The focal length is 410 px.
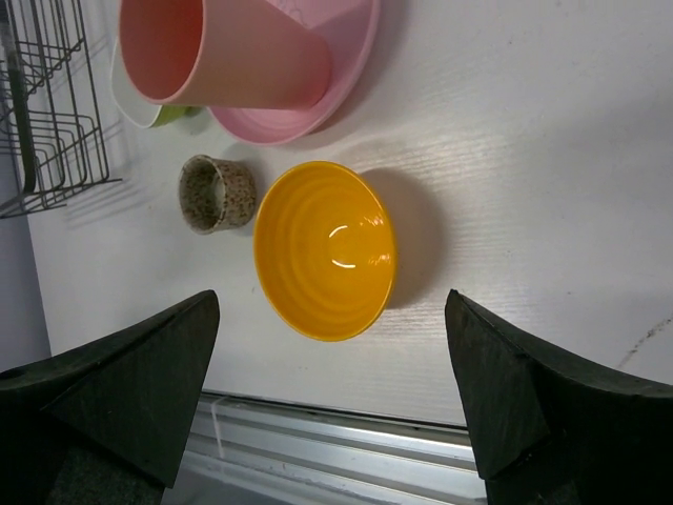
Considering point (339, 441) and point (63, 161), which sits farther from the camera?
point (63, 161)

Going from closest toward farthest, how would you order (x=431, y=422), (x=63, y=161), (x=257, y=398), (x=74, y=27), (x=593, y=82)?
(x=593, y=82) < (x=431, y=422) < (x=257, y=398) < (x=74, y=27) < (x=63, y=161)

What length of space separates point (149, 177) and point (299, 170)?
277 millimetres

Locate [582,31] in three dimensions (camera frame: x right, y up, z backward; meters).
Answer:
(0.132, 0.122, -0.228)

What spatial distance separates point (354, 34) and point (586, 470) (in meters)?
0.305

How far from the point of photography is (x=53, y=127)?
612 mm

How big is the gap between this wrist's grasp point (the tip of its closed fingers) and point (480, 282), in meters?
0.160

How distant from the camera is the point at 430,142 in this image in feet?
0.935

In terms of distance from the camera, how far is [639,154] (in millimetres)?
219

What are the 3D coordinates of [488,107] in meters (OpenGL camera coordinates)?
(0.091, 0.090, -0.261)

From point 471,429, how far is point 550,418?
5.1 cm

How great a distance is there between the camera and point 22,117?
430 millimetres

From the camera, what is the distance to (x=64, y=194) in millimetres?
614

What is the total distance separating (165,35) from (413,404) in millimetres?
317

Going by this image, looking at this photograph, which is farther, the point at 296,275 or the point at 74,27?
the point at 74,27

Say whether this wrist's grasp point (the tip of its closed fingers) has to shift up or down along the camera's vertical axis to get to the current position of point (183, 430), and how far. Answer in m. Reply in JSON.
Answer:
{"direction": "down", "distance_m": 0.033}

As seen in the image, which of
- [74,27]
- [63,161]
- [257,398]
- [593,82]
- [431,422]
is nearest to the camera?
[593,82]

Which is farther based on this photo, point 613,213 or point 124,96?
point 124,96

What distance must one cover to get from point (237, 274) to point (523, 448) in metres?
0.363

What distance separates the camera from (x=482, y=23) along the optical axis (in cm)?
25.7

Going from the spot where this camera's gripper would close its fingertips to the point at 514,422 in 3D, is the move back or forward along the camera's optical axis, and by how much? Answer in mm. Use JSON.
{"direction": "back", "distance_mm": 62}

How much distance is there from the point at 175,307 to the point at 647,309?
0.242 metres

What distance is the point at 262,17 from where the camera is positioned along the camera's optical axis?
0.798 feet

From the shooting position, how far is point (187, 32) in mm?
281

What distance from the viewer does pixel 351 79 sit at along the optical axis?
287 mm

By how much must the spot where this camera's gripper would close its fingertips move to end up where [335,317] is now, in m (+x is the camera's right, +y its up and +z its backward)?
(-0.001, -0.031, -0.161)

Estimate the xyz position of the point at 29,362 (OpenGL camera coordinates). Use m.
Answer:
(-0.564, -0.201, -0.733)
